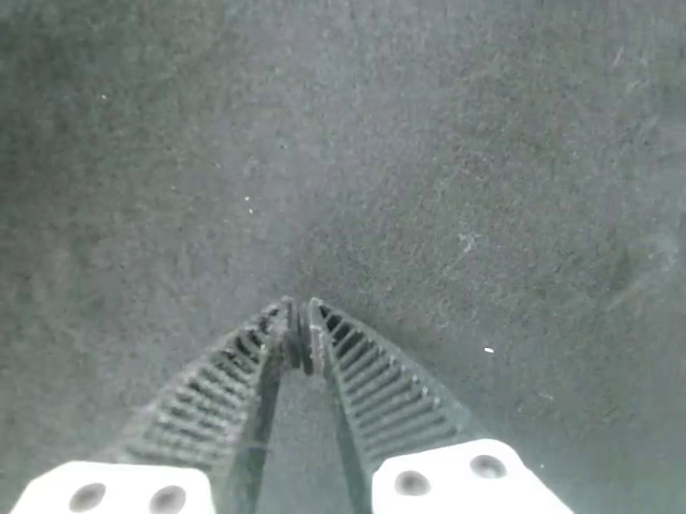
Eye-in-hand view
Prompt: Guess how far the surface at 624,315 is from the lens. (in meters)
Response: Roughly 0.14 meters.

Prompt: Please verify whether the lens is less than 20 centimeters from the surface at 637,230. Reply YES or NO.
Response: YES.

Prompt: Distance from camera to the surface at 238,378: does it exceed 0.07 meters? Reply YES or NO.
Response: YES.

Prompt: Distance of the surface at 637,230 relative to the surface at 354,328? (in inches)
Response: 3 inches

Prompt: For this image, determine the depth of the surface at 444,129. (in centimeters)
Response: It's roughly 13 centimeters from the lens.

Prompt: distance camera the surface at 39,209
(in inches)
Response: Looks like 5 inches.

